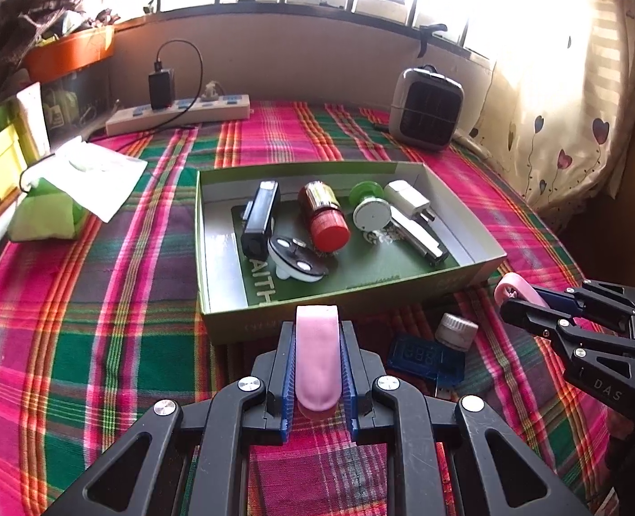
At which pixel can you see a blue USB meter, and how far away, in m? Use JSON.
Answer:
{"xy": [427, 358], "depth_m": 0.154}

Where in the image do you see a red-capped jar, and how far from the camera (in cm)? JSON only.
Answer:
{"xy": [325, 218], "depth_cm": 20.1}

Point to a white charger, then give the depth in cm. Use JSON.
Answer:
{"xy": [409, 198], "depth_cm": 25.7}

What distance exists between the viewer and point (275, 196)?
0.709ft

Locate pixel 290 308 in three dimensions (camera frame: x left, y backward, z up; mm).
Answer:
(14, -144, -27)

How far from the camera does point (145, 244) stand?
19.9 cm

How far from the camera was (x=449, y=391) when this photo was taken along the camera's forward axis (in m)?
0.15

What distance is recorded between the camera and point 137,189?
244mm

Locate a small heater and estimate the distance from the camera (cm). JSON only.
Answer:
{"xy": [425, 108], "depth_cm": 37.4}

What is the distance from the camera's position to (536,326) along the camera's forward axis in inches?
4.98

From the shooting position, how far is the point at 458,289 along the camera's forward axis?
0.693 feet

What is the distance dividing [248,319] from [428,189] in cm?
24.7

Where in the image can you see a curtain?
(585, 88)

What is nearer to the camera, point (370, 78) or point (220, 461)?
point (220, 461)

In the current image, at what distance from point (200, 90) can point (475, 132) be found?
663 millimetres

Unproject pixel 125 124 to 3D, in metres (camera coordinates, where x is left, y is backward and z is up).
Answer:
(0.315, -0.335, 0.220)

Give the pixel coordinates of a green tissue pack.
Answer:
[50,214]

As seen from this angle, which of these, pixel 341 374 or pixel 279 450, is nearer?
pixel 341 374

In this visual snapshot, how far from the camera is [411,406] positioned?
65 millimetres

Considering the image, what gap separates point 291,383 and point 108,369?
0.13 metres

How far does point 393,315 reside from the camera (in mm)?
189

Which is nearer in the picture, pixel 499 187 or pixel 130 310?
pixel 130 310

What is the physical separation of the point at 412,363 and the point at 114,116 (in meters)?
0.55
